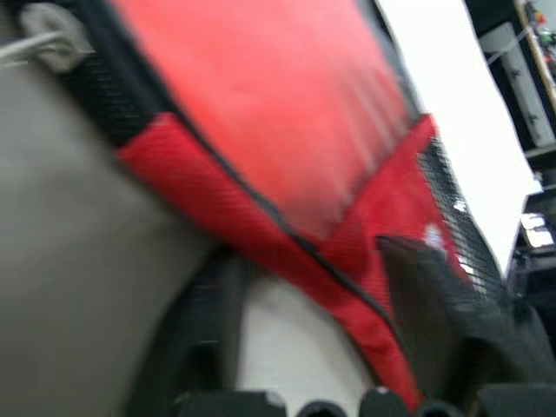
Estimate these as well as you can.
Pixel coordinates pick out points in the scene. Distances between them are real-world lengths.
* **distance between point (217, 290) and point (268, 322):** 33 mm
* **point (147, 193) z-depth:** 88 mm
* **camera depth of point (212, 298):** 75 mm
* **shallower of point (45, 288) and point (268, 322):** point (45, 288)
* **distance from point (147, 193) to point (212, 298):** 33 mm
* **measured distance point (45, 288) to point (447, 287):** 91 mm
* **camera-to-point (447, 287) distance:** 75 mm
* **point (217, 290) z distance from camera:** 76 mm
